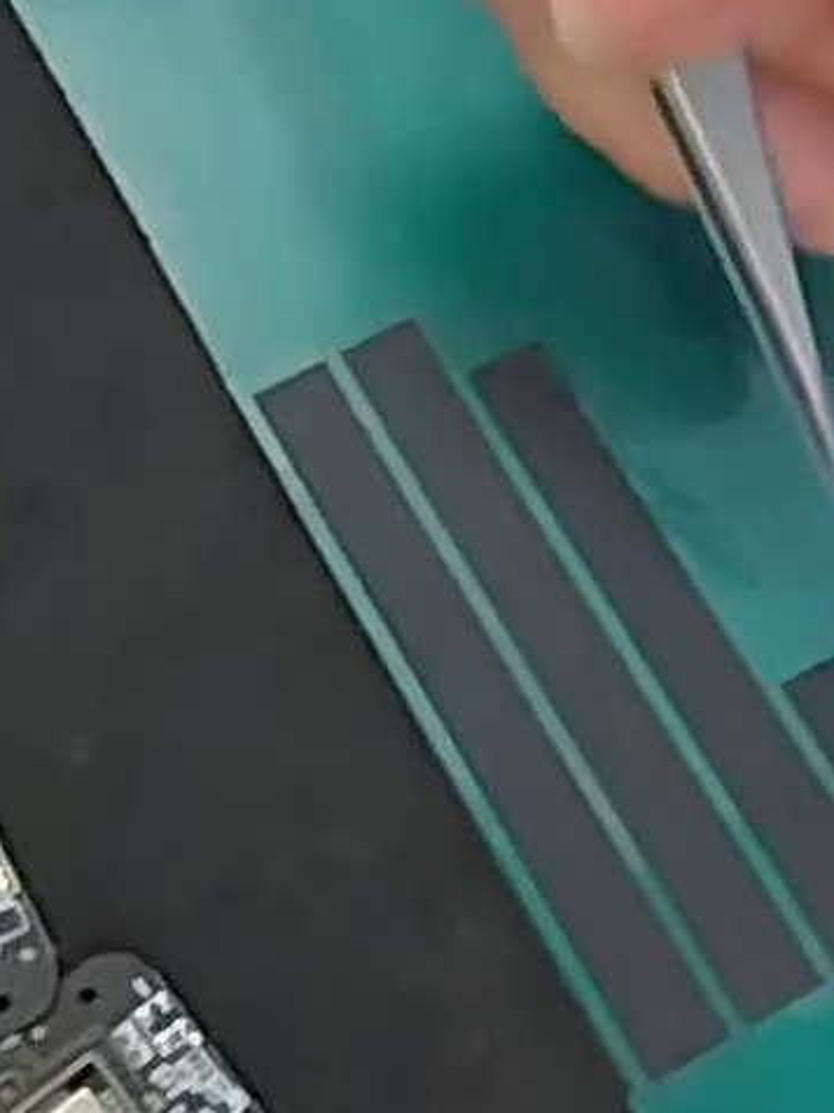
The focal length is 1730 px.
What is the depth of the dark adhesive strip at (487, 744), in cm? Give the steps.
Edges: (293, 375), (689, 1060)
True size ≈ 9.1 cm
Size in pixels = √((689 − 293)² + (1060 − 375)²) = 791 px
Distance from the camera = focal length × true size / size in pixels = 1730 × 9.1 / 791 = 19.9 cm
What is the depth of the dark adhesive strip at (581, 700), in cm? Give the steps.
Edges: (377, 335), (785, 1002)
True size ≈ 9.1 cm
Size in pixels = √((785 − 377)² + (1002 − 335)²) = 782 px
Distance from the camera = focal length × true size / size in pixels = 1730 × 9.1 / 782 = 20.1 cm
